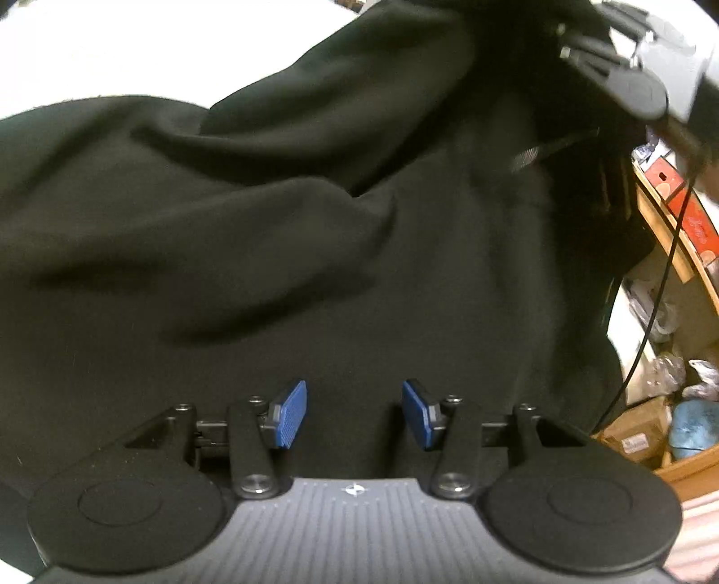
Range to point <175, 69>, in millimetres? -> 315 millimetres
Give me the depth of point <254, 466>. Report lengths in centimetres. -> 6.7 centimetres
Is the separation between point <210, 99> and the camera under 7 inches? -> nope
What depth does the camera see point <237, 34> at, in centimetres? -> 45.9 centimetres
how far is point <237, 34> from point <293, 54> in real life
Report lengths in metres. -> 0.136 metres
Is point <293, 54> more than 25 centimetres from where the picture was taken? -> yep
